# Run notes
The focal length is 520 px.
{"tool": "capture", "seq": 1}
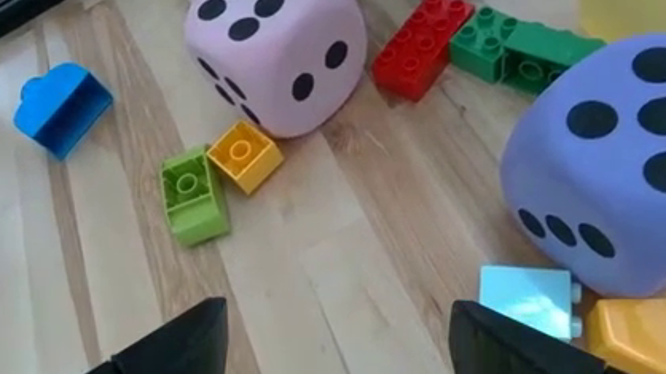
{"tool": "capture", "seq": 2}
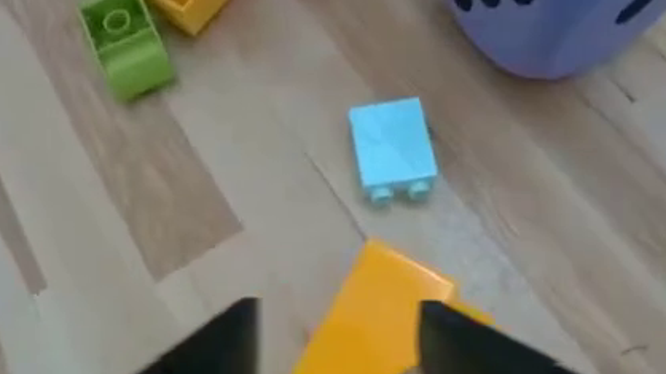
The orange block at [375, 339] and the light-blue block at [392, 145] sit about 8.7 cm from each other.
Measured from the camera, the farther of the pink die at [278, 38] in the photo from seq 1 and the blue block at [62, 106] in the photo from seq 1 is the blue block.
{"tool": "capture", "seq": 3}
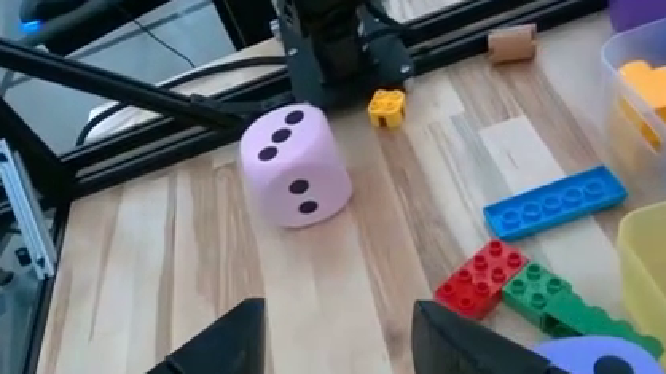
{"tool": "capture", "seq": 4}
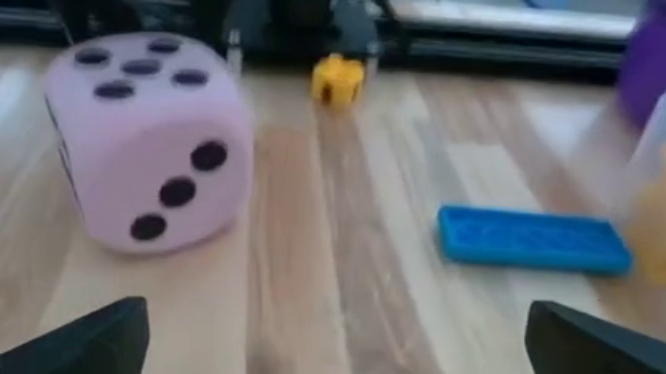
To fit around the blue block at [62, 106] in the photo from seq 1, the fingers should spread 5.7 cm.
